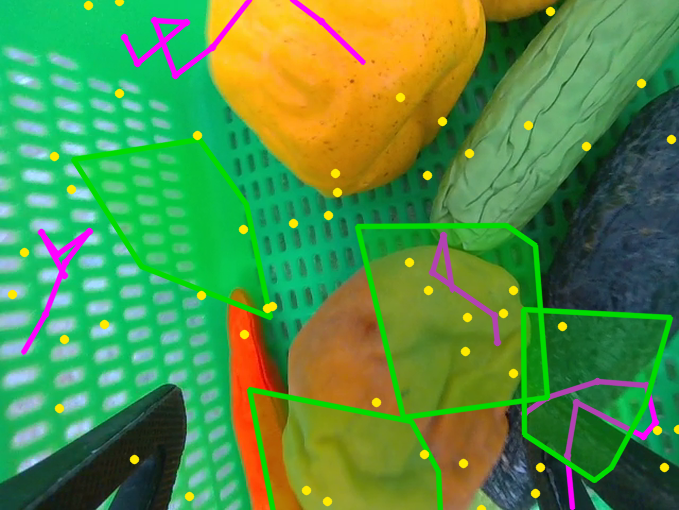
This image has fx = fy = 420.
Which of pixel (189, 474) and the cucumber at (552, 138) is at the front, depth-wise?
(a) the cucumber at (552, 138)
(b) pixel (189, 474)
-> (a) the cucumber at (552, 138)
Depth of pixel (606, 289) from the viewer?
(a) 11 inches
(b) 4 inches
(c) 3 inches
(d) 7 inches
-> (b) 4 inches
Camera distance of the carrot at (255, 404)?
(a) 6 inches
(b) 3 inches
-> (a) 6 inches
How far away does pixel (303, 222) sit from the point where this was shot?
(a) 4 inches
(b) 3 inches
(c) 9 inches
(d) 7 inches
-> (d) 7 inches
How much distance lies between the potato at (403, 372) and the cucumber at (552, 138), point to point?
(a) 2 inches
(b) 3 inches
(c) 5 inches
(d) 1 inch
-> (b) 3 inches
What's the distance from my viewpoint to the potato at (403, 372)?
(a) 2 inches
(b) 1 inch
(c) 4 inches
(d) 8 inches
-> (c) 4 inches
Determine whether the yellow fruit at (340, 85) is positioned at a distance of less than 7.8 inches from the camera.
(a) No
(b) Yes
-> (b) Yes
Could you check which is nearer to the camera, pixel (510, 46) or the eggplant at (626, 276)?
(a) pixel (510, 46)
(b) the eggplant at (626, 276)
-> (b) the eggplant at (626, 276)
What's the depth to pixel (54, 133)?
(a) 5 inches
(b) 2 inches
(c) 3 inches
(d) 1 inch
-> (a) 5 inches
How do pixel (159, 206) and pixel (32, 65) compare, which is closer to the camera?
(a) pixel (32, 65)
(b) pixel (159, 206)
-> (a) pixel (32, 65)
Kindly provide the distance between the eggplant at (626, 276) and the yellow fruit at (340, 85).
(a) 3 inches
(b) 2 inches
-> (a) 3 inches
